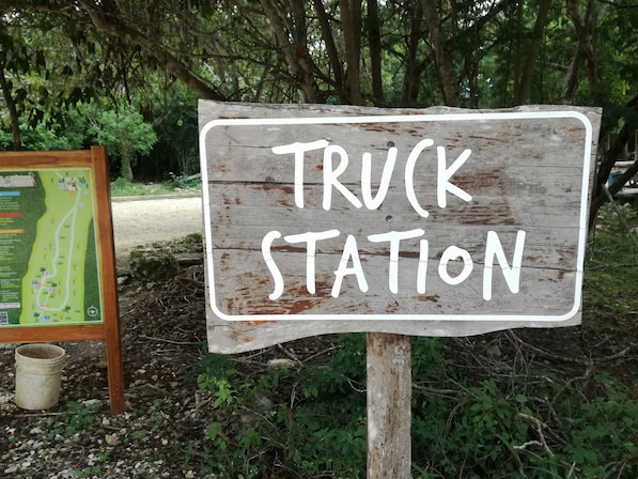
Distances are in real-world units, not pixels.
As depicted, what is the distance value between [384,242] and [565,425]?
1.87m

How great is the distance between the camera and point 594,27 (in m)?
4.05

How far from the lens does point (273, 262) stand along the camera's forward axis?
1368 millimetres

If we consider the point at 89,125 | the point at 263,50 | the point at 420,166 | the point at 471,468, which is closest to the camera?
the point at 420,166

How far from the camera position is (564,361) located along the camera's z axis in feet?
12.2

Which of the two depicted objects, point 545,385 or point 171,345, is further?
point 171,345

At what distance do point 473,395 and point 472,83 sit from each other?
2.35m

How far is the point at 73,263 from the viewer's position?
353 centimetres

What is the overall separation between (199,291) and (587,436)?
4.01 metres

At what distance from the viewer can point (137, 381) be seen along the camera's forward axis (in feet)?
13.0

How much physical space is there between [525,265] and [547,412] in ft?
5.86

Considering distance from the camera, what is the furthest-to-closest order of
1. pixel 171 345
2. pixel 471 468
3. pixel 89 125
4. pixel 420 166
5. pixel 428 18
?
pixel 89 125 > pixel 171 345 > pixel 428 18 > pixel 471 468 > pixel 420 166

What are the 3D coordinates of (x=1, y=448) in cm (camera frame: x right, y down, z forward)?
(-164, 108, 312)

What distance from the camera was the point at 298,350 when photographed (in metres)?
3.96

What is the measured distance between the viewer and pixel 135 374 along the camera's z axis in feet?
13.3

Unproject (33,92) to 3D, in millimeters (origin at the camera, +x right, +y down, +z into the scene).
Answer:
(-3483, -1793, 7419)

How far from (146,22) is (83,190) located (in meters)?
1.70

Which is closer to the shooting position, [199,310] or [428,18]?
[428,18]

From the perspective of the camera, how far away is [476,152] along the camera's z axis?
1317 mm

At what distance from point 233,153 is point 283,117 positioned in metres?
0.14

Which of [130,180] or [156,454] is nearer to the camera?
[156,454]

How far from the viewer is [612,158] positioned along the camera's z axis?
404cm

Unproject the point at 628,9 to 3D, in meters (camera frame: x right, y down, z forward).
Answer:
(2.09, -1.55, 4.05)
